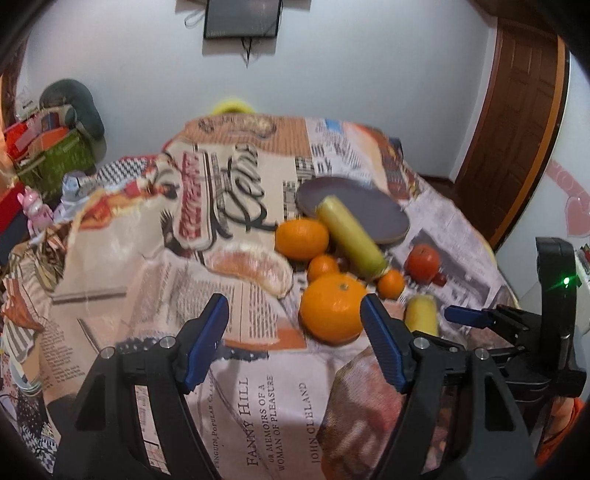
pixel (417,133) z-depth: 1524 millimetres
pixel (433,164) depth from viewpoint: 1786 millimetres
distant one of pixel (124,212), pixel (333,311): Pixel (124,212)
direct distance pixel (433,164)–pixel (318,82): 1360 millimetres
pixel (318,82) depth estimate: 1143 millimetres
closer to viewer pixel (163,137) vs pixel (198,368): Pixel (198,368)
